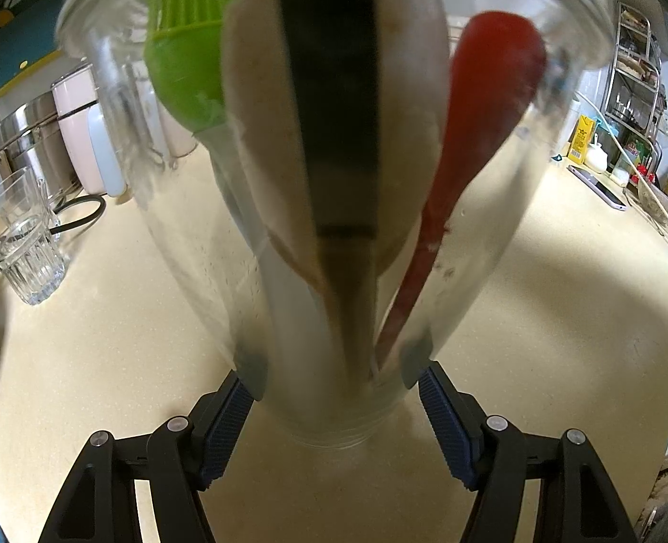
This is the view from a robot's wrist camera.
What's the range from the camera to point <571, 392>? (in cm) 13.1
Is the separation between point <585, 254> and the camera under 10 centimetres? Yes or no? No.
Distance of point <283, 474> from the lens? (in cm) 10.8
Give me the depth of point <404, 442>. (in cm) 11.9
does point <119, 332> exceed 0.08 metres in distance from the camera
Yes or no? Yes.
